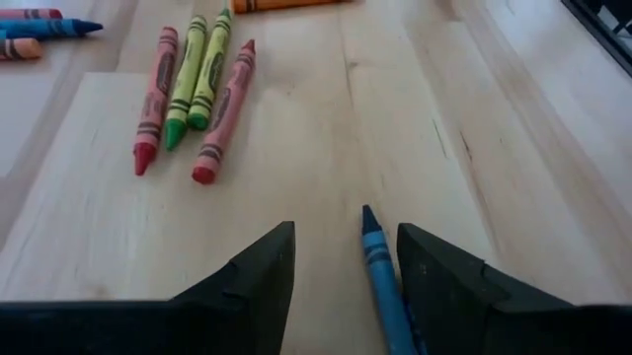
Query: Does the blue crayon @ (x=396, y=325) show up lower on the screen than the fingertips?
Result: yes
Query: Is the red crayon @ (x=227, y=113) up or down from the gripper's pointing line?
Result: up
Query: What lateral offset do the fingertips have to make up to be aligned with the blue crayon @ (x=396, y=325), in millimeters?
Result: 14 to the right
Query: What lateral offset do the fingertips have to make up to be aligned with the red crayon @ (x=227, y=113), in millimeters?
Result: 51 to the left
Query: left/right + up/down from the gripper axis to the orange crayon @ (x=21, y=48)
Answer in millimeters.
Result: 153 to the left / 63 up
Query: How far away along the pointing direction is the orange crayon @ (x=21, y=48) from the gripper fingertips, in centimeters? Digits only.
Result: 6.8
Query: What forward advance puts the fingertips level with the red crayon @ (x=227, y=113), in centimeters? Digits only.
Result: 4.7
